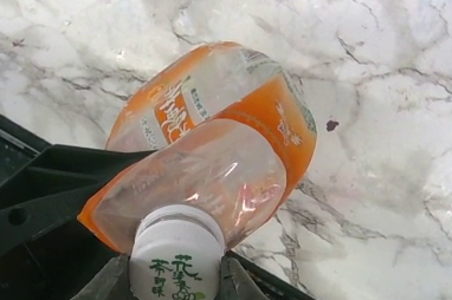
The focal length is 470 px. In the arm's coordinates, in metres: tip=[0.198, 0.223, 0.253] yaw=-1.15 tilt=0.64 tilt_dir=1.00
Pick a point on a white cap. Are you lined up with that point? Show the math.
White cap: pixel (178, 250)
Going straight down, the gripper lands at: (178, 268)
Gap right in the picture ~ 0.002 m
Gap up in the picture ~ 0.008 m
Picture right, in the arm's axes = (cos(yaw), sin(yaw)) = (cos(-1.15), sin(-1.15)) = (0.408, -0.913)
Picture up, in the arm's axes = (-sin(yaw), cos(yaw)) = (0.913, 0.408)
Move = gap right * picture right + gap up * picture up = 0.002 * (0.408, -0.913) + 0.008 * (0.913, 0.408) = (0.008, 0.001) m
Goal = tip + move = (0.198, 0.223) + (0.008, 0.001) = (0.206, 0.224) m
Distance to move = sqrt(0.008**2 + 0.001**2) = 0.008 m
Lined up (within 0.02 m)? 0.008 < 0.02, so yes
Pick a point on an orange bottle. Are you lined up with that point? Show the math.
Orange bottle: pixel (228, 122)
Going straight down, the gripper lands at: (178, 268)
Gap right in the picture ~ 0.000 m
Gap up in the picture ~ 0.038 m
Picture right, in the arm's axes = (cos(yaw), sin(yaw)) = (cos(-1.15), sin(-1.15)) = (0.408, -0.913)
Picture up, in the arm's axes = (-sin(yaw), cos(yaw)) = (0.913, 0.408)
Move = gap right * picture right + gap up * picture up = 0.000 * (0.408, -0.913) + 0.038 * (0.913, 0.408) = (0.035, 0.016) m
Goal = tip + move = (0.198, 0.223) + (0.035, 0.016) = (0.233, 0.239) m
Distance to move = sqrt(0.035**2 + 0.016**2) = 0.038 m
Lined up (within 0.02 m)? 0.038 >= 0.02, so no
